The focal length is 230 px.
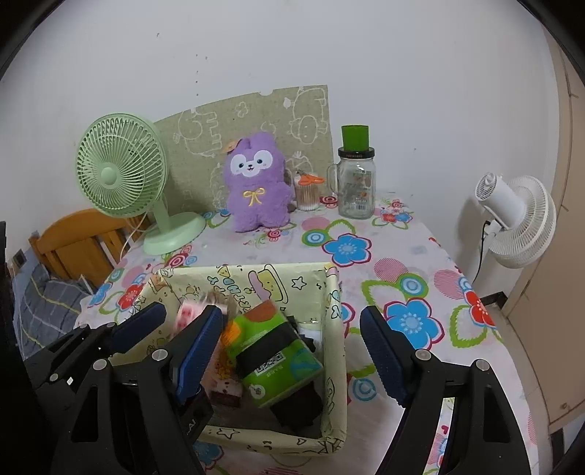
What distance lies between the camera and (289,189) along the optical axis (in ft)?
1.50

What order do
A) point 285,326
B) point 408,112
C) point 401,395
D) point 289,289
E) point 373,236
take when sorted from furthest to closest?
point 408,112 → point 373,236 → point 289,289 → point 285,326 → point 401,395

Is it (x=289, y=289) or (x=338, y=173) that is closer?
(x=289, y=289)

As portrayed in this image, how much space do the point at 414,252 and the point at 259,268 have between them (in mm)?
269

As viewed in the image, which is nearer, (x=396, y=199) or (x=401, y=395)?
(x=401, y=395)

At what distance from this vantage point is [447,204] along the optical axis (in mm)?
567

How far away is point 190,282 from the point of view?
22.1 centimetres

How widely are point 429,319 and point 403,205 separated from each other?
0.32m

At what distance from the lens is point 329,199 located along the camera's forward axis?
0.54m

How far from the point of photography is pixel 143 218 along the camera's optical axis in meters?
0.56

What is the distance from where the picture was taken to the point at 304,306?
0.22m

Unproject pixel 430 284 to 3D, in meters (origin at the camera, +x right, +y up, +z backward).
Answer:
(0.199, -0.049, -0.276)

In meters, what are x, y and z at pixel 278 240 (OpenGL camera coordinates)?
(-0.022, 0.017, -0.418)

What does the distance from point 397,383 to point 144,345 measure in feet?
0.72

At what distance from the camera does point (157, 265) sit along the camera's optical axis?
40.7cm

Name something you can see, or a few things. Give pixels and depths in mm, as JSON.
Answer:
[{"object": "pale yellow cartoon-print fabric basket", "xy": [333, 329], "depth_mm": 144}, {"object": "green tissue pack", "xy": [271, 351], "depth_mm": 145}, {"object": "purple plush toy", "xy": [256, 183], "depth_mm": 426}]

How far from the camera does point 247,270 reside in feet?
0.68

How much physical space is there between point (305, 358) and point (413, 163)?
1.878ft
